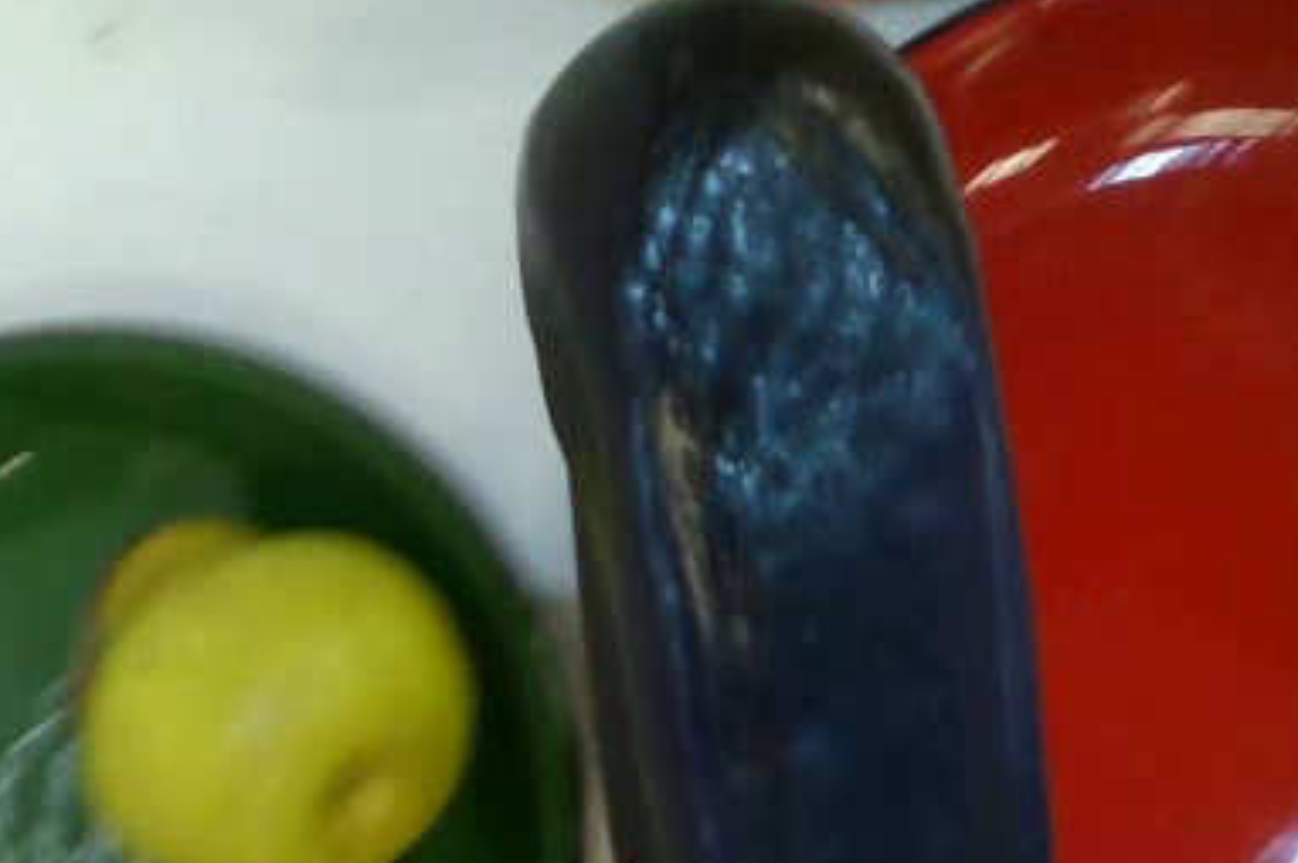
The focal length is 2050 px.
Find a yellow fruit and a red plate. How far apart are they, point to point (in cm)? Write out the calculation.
Yellow fruit: at (283, 705), depth ≈ 39.1 cm
Red plate: at (1265, 164), depth ≈ 42.5 cm
Offset across the image ≈ 22.7 cm
Depth offset = 42.5 - 39.1 = 3.4 cm
Straight-line distance = √(offset across the image² + depth offset²) = √(22.7² + 3.4²) = 23.0 cm
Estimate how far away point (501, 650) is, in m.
0.423
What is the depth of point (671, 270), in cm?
15.1
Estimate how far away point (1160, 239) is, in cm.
42.9
